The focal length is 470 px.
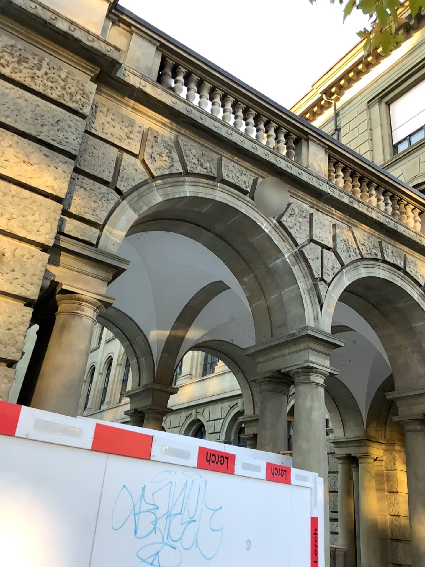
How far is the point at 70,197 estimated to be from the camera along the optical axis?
443 cm

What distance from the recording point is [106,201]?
480 centimetres

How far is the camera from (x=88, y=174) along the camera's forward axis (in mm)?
4684

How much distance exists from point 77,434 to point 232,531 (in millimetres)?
1769

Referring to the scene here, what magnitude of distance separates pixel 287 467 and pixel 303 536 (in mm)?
744

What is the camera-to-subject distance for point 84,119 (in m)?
4.76

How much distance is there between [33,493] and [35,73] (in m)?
3.84

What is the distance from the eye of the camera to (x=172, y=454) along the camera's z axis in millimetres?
3213

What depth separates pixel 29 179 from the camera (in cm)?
413

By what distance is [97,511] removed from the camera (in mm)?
2635

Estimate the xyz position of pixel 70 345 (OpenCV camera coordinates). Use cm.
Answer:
(-125, 60, 418)

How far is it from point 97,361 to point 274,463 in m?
1.85

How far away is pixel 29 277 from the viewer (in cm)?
390

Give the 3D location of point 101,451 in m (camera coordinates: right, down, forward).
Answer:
(-0.64, 1.01, 2.74)

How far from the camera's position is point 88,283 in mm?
4352

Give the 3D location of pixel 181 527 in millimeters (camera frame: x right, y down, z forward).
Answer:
(-204, 1691, 3195)

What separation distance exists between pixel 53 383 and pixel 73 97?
110 inches
